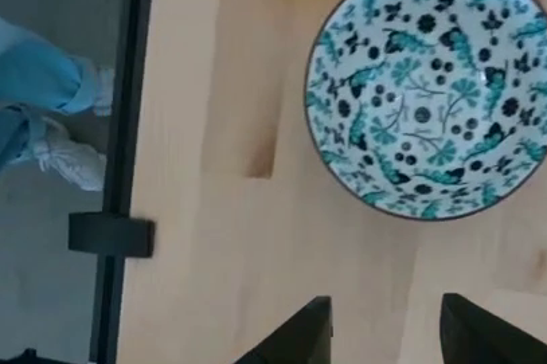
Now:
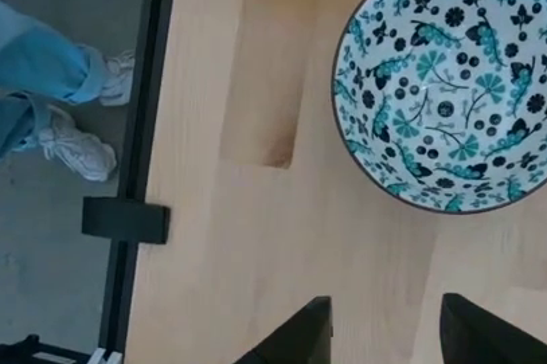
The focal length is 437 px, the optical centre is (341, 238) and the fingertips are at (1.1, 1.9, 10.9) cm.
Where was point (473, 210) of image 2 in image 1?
[449, 216]
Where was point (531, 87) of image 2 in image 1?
[505, 91]
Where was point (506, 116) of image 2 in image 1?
[482, 120]
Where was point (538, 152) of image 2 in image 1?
[512, 156]
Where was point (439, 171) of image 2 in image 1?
[417, 177]
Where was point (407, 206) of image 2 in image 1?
[383, 214]
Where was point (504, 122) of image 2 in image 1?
[480, 127]
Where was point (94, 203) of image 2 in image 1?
[79, 220]
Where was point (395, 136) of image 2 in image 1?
[373, 144]
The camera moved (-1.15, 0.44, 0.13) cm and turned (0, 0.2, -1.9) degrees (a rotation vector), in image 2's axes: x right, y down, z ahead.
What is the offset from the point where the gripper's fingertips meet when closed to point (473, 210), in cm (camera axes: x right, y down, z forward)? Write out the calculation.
In image 1: (449, 216)
Lens distortion: small
Without the rotation = (449, 216) rotated by (0, -0.2, 1.9) degrees = (448, 220)
Disparity in x = 448 - 473 = -25 px
Pixels from centre = 448 - 341 = 107 px
Depth = (focal length * move right - pixels from centre * move ahead) / disparity = (437 * (-1.15) - 107 * 0.13) / (-25) = (-502.55 - 13.91) / (-25) = -516.46 / (-25) = 20.7 cm
Right of the camera = (x - centre x) * depth / focal length = (473 - 341) * 20.7 / 437 = 6.3 cm
Down from the camera = (y - centre y) * depth / focal length = (210 - 238) * 20.7 / 437 = -1.3 cm
From the fingertips = (right, down, depth) - fingertips = (6.3, -1.3, 20.7) - (1.1, 1.9, 10.9) = (5.2, -3.2, 9.8) cm
If I closed now, would that point be between the fingertips? no
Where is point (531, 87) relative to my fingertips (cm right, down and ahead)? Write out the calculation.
In image 1: (505, 91)
Lens distortion: small
Without the rotation = (505, 91) rotated by (0, -0.2, 1.9) degrees = (508, 97)
Disparity in x = 508 - 531 = -23 px
Pixels from centre = 508 - 341 = 167 px
Depth = (focal length * move right - pixels from centre * move ahead) / disparity = (437 * (-1.15) - 167 * 0.13) / (-23) = (-502.55 - 21.71) / (-23) = -524.26 / (-23) = 22.8 cm
Right of the camera = (x - centre x) * depth / focal length = (531 - 341) * 22.8 / 437 = 9.9 cm
Down from the camera = (y - centre y) * depth / focal length = (87 - 238) * 22.8 / 437 = -7.9 cm
From the fingertips = (right, down, depth) - fingertips = (9.9, -7.9, 22.8) - (1.1, 1.9, 10.9) = (8.8, -9.8, 11.9) cm
If I closed now, would that point be between the fingertips? no
